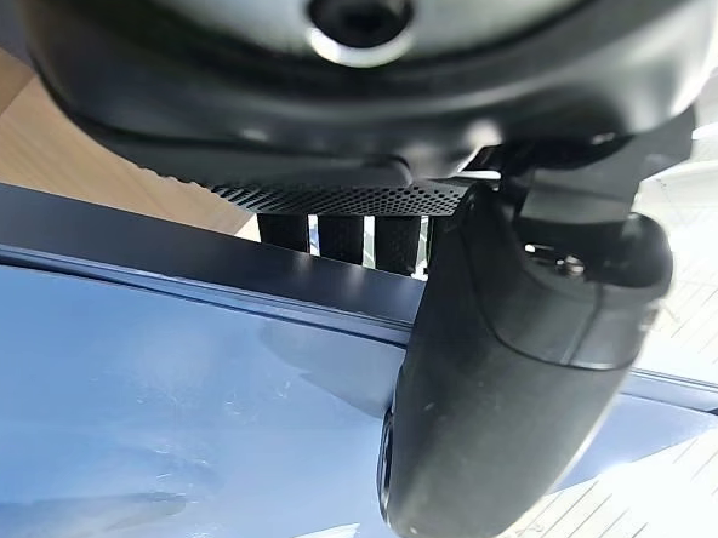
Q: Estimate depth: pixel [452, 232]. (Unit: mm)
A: 72 millimetres
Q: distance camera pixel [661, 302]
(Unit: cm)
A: 5.6 centimetres
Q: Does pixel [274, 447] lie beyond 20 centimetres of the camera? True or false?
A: false
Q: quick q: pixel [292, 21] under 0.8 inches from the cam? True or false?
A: false
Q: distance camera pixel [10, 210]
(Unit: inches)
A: 3.8 inches
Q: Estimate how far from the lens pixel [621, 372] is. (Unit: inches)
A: 2.3 inches
